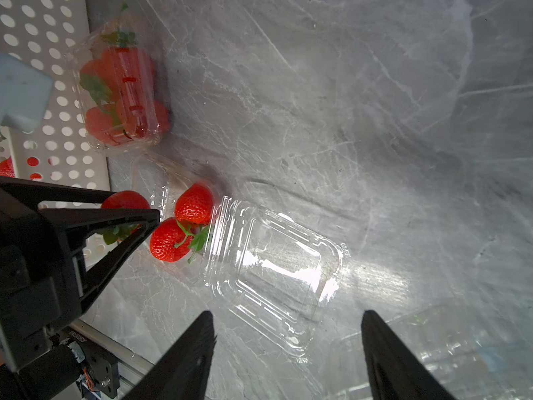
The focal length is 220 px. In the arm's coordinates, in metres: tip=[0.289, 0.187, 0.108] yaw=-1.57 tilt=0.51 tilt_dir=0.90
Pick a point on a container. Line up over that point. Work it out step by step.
Container: at (269, 265)
Spot straight below the gripper: (336, 244)
Gap right in the picture: about -0.062 m
Gap up in the picture: about -0.029 m
Picture right, in the arm's axes = (cos(yaw), sin(yaw)) = (cos(-1.57), sin(-1.57)) = (0.001, -1.000)
Picture up, in the arm's axes = (-sin(yaw), cos(yaw)) = (1.000, 0.001)
Move = gap right * picture right + gap up * picture up = -0.062 * (0.001, -1.000) + (-0.029) * (1.000, 0.001) = (-0.029, 0.062) m
Goal = tip + move = (0.289, 0.187) + (-0.029, 0.062) = (0.260, 0.249) m
Length of the move = sqrt((-0.029)^2 + 0.062^2) = 0.068 m
Lined up already (within 0.02 m)? 0.068 >= 0.02, so no
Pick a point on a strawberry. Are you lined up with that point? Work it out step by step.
Strawberry: at (193, 207)
Spot straight below the gripper: (336, 244)
Gap right in the picture: about -0.119 m
Gap up in the picture: about 0.024 m
Picture right, in the arm's axes = (cos(yaw), sin(yaw)) = (cos(-1.57), sin(-1.57)) = (0.001, -1.000)
Picture up, in the arm's axes = (-sin(yaw), cos(yaw)) = (1.000, 0.001)
Move = gap right * picture right + gap up * picture up = -0.119 * (0.001, -1.000) + 0.024 * (1.000, 0.001) = (0.024, 0.119) m
Goal = tip + move = (0.289, 0.187) + (0.024, 0.119) = (0.313, 0.306) m
Length of the move = sqrt(0.024^2 + 0.119^2) = 0.121 m
Lined up (within 0.02 m)? 0.121 >= 0.02, so no
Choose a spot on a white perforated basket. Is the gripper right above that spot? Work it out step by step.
White perforated basket: at (31, 29)
Spot straight below the gripper: (336, 244)
Gap right in the picture: about -0.293 m
Gap up in the picture: about 0.177 m
Picture right, in the arm's axes = (cos(yaw), sin(yaw)) = (cos(-1.57), sin(-1.57)) = (0.001, -1.000)
Picture up, in the arm's axes = (-sin(yaw), cos(yaw)) = (1.000, 0.001)
Move = gap right * picture right + gap up * picture up = -0.293 * (0.001, -1.000) + 0.177 * (1.000, 0.001) = (0.177, 0.293) m
Goal = tip + move = (0.289, 0.187) + (0.177, 0.293) = (0.466, 0.480) m
Length of the move = sqrt(0.177^2 + 0.293^2) = 0.342 m
Lined up (within 0.02 m)? 0.342 >= 0.02, so no
